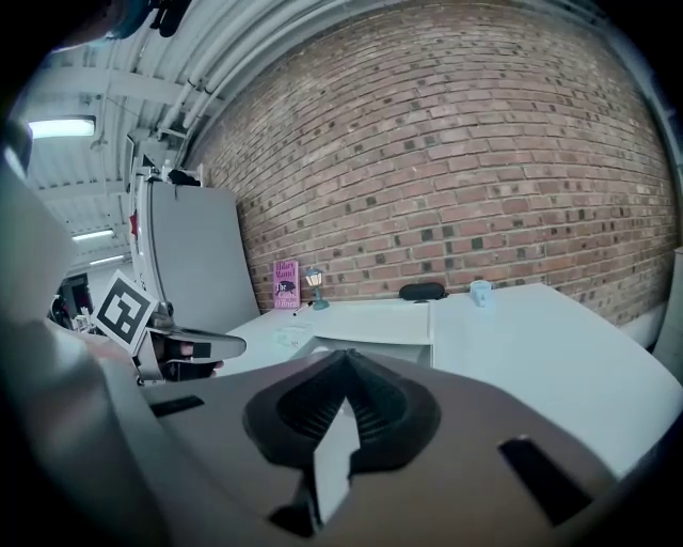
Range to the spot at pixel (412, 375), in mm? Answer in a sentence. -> In this image, the depth of the spot at pixel (412, 375) is roughly 70 mm.
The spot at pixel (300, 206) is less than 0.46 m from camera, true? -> No
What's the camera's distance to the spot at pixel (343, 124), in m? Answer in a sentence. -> The distance from the camera to the spot at pixel (343, 124) is 0.569 m.
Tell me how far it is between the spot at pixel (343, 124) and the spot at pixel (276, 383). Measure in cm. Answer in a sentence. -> The vector from the spot at pixel (343, 124) to the spot at pixel (276, 383) has a length of 86.6 cm.
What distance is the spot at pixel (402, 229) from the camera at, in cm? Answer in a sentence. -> From the viewpoint of this photo, the spot at pixel (402, 229) is 57.7 cm away.
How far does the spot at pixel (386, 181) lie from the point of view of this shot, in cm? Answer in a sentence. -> The spot at pixel (386, 181) lies at roughly 56.1 cm from the camera.
